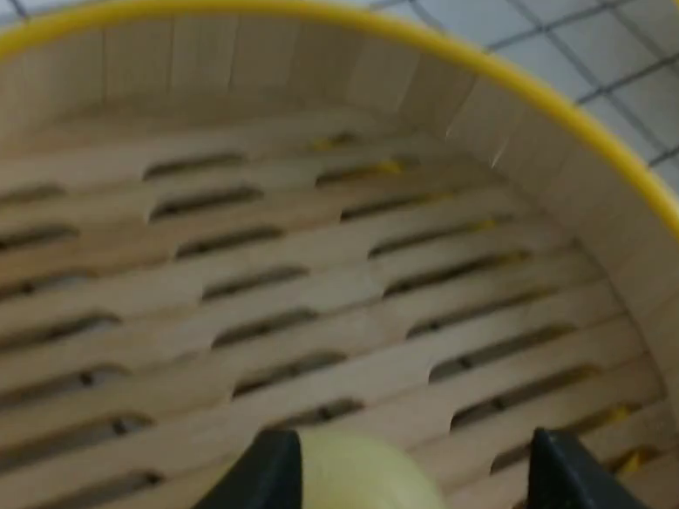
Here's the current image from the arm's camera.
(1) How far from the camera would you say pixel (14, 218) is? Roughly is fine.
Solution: The camera is 0.19 metres from pixel (14, 218).
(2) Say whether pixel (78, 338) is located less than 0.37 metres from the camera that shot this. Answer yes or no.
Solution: Yes
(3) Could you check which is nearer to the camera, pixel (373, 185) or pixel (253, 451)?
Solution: Pixel (253, 451), I think.
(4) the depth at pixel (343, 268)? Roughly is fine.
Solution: It's 0.20 metres away.
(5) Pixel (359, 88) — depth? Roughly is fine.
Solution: I'd estimate 0.23 metres.
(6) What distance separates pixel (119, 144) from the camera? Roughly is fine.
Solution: 0.20 metres or so.
